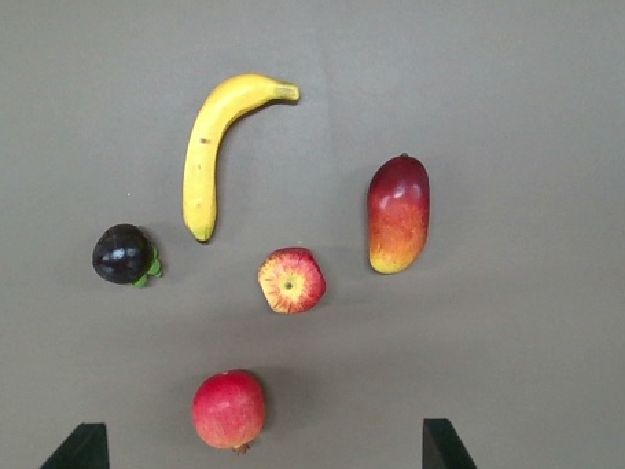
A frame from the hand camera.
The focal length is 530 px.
**Question:** Estimate depth: the spot at (234, 251). Reply in plain English.
**Answer:** The distance between the lens and the spot at (234, 251) is 58.1 centimetres.

**Question:** What's the camera's distance to the spot at (425, 363)? Reply in plain English.
**Answer:** The spot at (425, 363) appears at a camera distance of 59.6 centimetres.

**Question:** Range to the spot at (532, 156)? Reply in plain English.
**Answer:** By my estimate, the spot at (532, 156) is 57.5 centimetres from the camera.

**Question:** please estimate depth for the spot at (530, 109)
Reply in plain English.
**Answer:** Relative to the camera, the spot at (530, 109) sits at a depth of 57.1 centimetres.

**Question:** How far does the spot at (536, 77) sit from the spot at (57, 197)? Reply in plain English.
**Answer:** The spot at (57, 197) and the spot at (536, 77) sit about 53.1 centimetres from each other.

